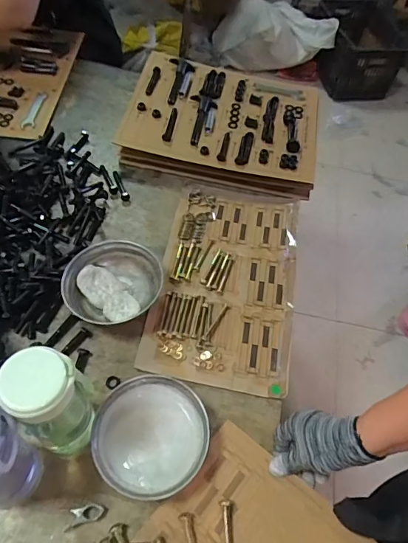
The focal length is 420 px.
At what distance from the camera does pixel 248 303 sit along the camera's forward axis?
2.277ft

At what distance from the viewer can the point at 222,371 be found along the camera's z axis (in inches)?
24.85

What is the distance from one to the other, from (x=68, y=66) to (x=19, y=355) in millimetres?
893

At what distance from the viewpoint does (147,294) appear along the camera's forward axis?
0.67 metres

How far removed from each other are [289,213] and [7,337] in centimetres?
52.5

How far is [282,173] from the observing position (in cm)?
81.0

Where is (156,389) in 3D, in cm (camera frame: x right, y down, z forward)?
(-6.6, 16.4, 58.6)

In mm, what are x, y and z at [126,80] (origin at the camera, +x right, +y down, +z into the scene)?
(-189, -469, 1036)

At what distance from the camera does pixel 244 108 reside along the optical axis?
92.9 centimetres

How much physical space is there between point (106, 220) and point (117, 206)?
3.6cm

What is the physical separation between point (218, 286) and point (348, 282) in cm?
112.4

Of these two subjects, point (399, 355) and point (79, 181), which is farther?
point (399, 355)

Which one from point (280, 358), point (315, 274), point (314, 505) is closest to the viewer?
point (314, 505)

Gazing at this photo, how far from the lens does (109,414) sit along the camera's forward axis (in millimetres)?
552

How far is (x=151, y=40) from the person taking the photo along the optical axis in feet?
7.35

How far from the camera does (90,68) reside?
3.493 ft

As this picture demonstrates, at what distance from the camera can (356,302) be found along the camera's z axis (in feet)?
5.38

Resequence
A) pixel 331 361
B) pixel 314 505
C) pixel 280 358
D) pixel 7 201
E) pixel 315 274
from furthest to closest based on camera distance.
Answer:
1. pixel 315 274
2. pixel 331 361
3. pixel 7 201
4. pixel 280 358
5. pixel 314 505

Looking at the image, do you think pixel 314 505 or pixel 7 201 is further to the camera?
pixel 7 201

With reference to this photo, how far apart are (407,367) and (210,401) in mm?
1158

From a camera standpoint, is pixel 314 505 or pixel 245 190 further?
pixel 245 190

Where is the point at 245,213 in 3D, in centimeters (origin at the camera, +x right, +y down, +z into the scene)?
(8.0, -11.1, 81.4)

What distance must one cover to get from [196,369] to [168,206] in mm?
325
